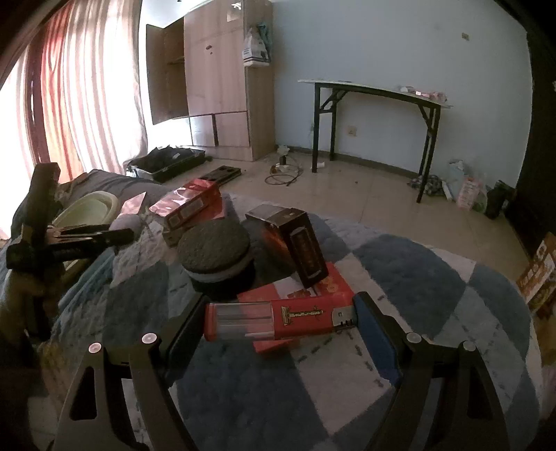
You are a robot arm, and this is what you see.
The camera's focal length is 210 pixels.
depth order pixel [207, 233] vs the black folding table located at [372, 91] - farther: the black folding table located at [372, 91]
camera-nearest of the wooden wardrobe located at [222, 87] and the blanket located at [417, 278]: the blanket
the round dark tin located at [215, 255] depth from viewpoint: 18.9 cm
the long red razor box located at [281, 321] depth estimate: 10.0 cm
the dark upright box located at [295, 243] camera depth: 16.0 cm
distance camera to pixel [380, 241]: 25.2 cm
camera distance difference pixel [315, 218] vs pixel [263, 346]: 14.7 cm
